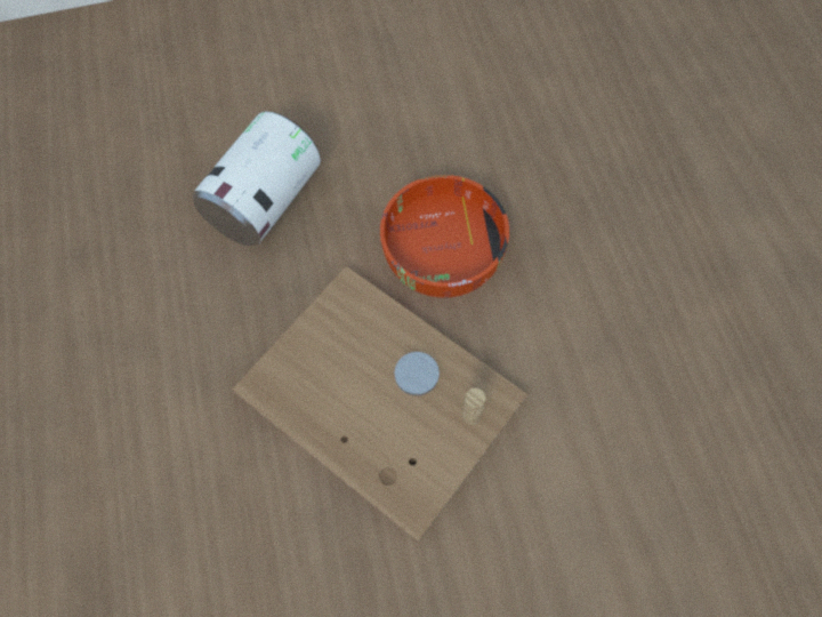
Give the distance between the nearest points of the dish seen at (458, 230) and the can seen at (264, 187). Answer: ~0.082 meters
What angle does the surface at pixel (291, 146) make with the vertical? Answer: ~51 deg
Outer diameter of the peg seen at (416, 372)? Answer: ~0.038 meters
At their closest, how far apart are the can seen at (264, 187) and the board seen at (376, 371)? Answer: ~0.075 meters
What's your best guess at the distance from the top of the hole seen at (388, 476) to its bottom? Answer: ~0.004 meters
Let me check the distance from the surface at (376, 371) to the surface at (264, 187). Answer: ~0.193 meters
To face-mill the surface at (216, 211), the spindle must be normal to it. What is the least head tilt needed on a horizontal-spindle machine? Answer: ~0 deg
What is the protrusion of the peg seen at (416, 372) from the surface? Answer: ~0.006 meters
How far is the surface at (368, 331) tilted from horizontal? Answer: ~0 deg
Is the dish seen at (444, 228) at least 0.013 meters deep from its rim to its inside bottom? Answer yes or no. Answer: Yes
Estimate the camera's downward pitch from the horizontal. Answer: ~65 deg
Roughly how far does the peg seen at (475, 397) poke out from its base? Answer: ~0.049 meters
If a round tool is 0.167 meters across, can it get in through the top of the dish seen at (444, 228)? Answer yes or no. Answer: No
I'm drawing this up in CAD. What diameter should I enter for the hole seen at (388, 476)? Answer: ~0.015 meters
